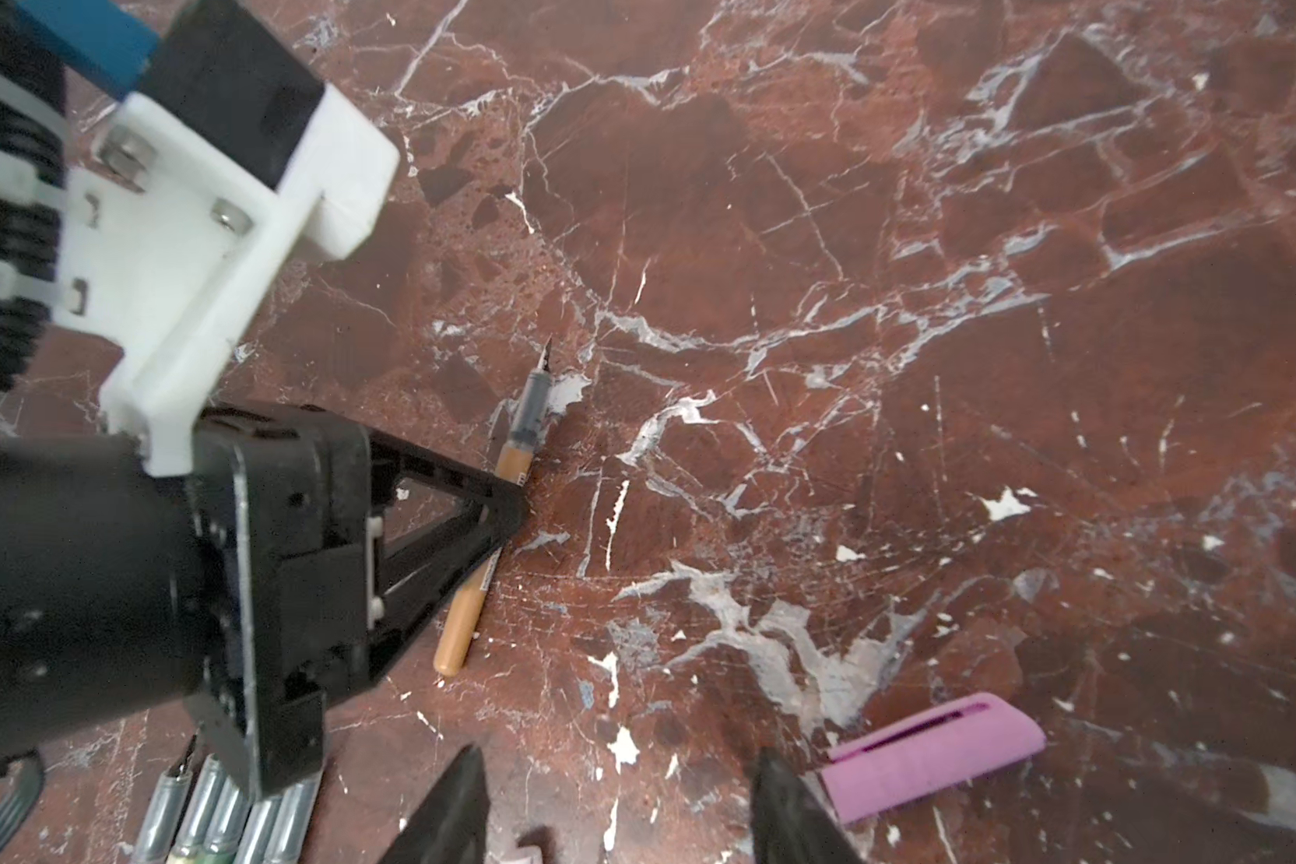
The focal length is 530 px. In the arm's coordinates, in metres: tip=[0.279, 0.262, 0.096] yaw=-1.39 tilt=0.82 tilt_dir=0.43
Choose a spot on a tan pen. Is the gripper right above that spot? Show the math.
Tan pen: at (524, 438)
Spot straight below the gripper: (674, 719)
Error right in the picture ≈ -0.052 m
Error up in the picture ≈ 0.093 m
Picture right, in the arm's axes = (cos(yaw), sin(yaw)) = (cos(-1.39), sin(-1.39)) = (0.180, -0.984)
Picture up, in the arm's axes = (-sin(yaw), cos(yaw)) = (0.984, 0.180)
Move = error right * picture right + error up * picture up = -0.052 * (0.180, -0.984) + 0.093 * (0.984, 0.180) = (0.082, 0.068) m
New position = tip + move = (0.279, 0.262) + (0.082, 0.068) = (0.361, 0.330) m
Distance to move = sqrt(0.082^2 + 0.068^2) = 0.107 m
Lined up (within 0.02 m)? 0.107 >= 0.02, so no
